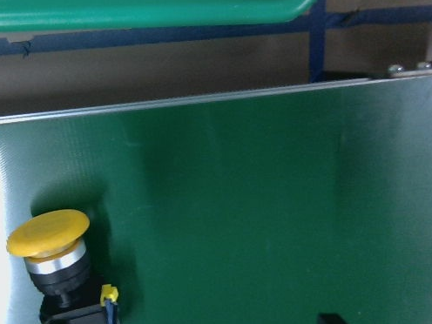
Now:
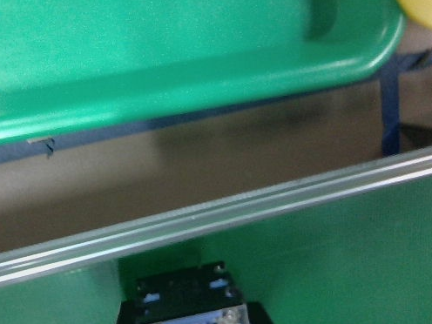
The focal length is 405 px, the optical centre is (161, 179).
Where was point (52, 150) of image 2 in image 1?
[28, 51]
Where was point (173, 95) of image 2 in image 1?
[130, 11]
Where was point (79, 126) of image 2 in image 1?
[50, 25]
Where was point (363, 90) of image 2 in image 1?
[294, 38]
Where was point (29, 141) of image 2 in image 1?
[9, 41]
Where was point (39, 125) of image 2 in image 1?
[17, 20]
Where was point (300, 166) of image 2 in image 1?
hidden
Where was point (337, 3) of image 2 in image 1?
out of view
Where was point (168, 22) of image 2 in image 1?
out of view
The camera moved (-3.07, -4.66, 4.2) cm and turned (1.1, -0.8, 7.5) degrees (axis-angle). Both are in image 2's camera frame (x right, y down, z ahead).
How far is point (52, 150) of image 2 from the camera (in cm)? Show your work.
In image 1: (28, 51)
Lens distortion: small
Without the rotation = (28, 51) rotated by (-1.1, 0.8, -7.5) degrees = (20, 78)
Parallax in y = 78 − 150 = -72 px
Pixels from centre = 78 − 179 = -101 px
Depth = (focal length × move down − pixels from centre × move ahead) / parallax = (405 × (-4.66) − (-101) × 4.2) / (-72) = (-1887.3 − (-424.2)) / (-72) = -1463.1 / (-72) = 20.3 cm
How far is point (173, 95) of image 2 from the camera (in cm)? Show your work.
In image 1: (130, 11)
Lens distortion: small
Without the rotation = (130, 11) rotated by (-1.1, 0.8, -7.5) degrees = (115, 25)
Parallax in y = 25 − 95 = -70 px
Pixels from centre = 25 − 179 = -154 px
Depth = (focal length × move down − pixels from centre × move ahead) / parallax = (405 × (-4.66) − (-154) × 4.2) / (-70) = (-1887.3 − (-646.8)) / (-70) = -1240.5 / (-70) = 17.7 cm
